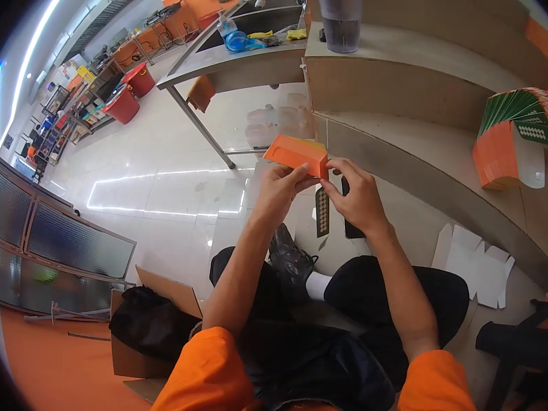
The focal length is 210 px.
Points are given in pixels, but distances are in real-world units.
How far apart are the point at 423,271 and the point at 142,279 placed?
880 mm

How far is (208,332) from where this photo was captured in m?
0.291

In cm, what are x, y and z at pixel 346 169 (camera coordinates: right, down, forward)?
(10.6, -5.3, 29.5)

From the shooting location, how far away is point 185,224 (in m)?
1.399

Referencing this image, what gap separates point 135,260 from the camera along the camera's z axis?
4.295ft

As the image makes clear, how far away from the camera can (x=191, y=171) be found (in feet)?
5.088

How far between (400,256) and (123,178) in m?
2.395

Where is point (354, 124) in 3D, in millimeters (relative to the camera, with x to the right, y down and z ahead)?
(176, -183, 424)

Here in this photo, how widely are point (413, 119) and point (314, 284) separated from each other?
48.7 cm

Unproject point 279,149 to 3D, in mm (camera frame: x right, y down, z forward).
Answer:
(9, -93, 345)

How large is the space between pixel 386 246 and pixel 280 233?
0.359 meters

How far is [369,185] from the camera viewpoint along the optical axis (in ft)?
0.933

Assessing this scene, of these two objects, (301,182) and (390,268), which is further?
(301,182)

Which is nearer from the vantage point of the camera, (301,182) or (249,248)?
(249,248)

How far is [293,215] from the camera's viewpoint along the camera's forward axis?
688 millimetres

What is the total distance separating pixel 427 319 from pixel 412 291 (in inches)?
2.34

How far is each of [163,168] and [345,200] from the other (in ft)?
5.903

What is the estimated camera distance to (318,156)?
1.121 ft

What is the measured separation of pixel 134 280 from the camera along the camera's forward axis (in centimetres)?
130.8

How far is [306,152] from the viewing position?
1.118ft
